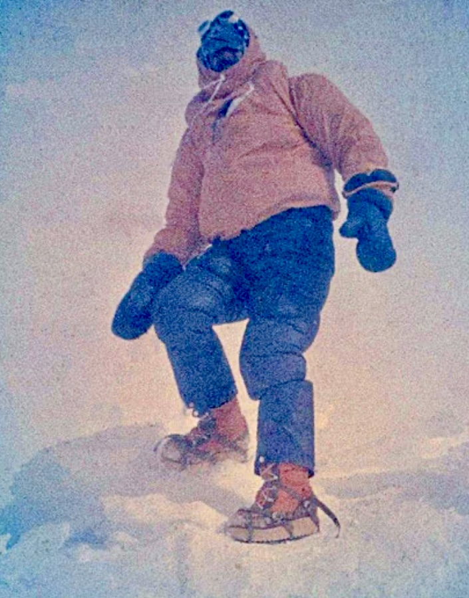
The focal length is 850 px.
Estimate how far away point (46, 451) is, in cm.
310.7
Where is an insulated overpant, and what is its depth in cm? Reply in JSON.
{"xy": [273, 330], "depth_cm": 270.6}
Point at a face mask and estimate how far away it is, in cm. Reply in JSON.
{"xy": [223, 41], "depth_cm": 317.0}
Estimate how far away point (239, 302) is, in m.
2.997
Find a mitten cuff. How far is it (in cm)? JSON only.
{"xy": [372, 183], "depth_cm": 280.5}
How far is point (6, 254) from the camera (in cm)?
331.0
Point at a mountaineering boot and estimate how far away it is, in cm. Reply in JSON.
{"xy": [279, 508], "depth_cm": 247.1}
